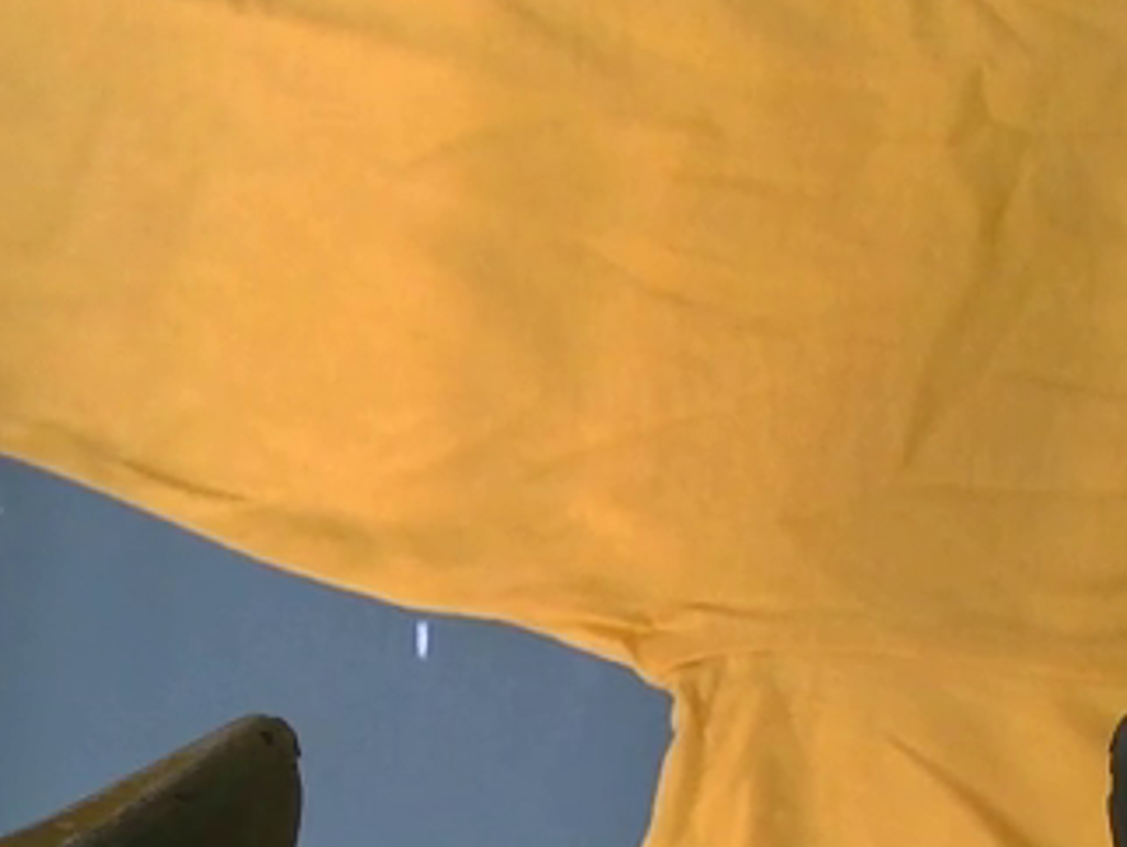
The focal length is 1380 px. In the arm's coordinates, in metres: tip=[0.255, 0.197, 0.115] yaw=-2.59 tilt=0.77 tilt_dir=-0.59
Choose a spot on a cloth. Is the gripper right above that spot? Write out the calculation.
Cloth: pixel (957, 236)
Spot straight below the gripper: (922, 579)
Error right in the picture: about 0.004 m
Error up in the picture: about 0.058 m
Picture right, in the arm's axes = (cos(yaw), sin(yaw)) = (cos(-2.59), sin(-2.59)) = (-0.852, -0.524)
Picture up, in the arm's axes = (-sin(yaw), cos(yaw)) = (0.524, -0.852)
Move = error right * picture right + error up * picture up = 0.004 * (-0.852, -0.524) + 0.058 * (0.524, -0.852) = (0.027, -0.052) m
Goal = tip + move = (0.255, 0.197) + (0.027, -0.052) = (0.282, 0.145) m
Distance to move = sqrt(0.027^2 + (-0.052)^2) = 0.059 m
Lined up (within 0.02 m)? 0.059 >= 0.02, so no
